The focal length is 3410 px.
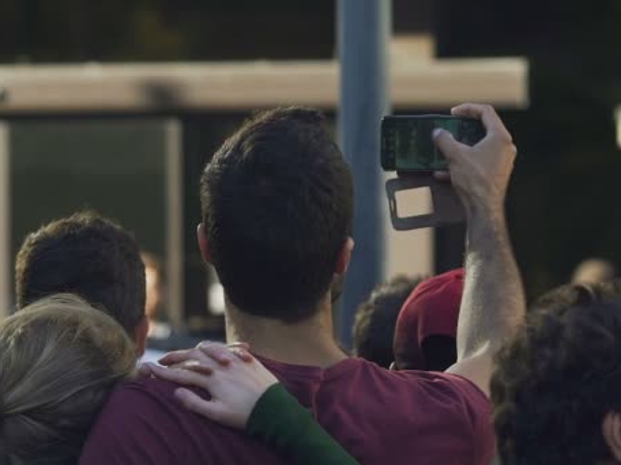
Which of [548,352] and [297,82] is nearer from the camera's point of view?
[548,352]

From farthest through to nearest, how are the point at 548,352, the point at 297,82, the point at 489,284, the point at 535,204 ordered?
1. the point at 535,204
2. the point at 297,82
3. the point at 489,284
4. the point at 548,352

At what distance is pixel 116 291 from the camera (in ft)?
22.5

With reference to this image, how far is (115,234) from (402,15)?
1632 centimetres

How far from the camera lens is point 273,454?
5218mm

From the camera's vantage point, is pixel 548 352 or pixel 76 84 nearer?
pixel 548 352

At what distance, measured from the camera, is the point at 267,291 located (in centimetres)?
538

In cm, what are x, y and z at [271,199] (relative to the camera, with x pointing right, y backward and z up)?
(-6, -535, 5)

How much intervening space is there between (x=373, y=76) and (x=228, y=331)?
2928 mm

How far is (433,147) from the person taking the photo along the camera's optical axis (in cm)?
580

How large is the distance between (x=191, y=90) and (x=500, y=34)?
26.5 feet

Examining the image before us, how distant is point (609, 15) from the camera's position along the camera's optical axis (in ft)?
94.4

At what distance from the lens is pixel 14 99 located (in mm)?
22326

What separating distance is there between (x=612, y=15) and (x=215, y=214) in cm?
2357

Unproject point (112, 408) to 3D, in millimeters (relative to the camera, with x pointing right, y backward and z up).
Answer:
(-302, -5208, -269)

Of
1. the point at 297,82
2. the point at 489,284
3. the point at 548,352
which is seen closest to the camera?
the point at 548,352

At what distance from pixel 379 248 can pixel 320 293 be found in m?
2.94

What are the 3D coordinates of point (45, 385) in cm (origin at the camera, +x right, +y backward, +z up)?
(-43, -548, -25)

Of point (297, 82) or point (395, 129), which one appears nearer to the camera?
point (395, 129)

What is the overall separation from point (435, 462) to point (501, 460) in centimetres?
55

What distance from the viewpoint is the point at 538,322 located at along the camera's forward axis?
4.80 meters

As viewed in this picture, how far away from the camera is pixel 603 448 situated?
4586 mm

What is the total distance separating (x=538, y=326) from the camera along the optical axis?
4781 millimetres
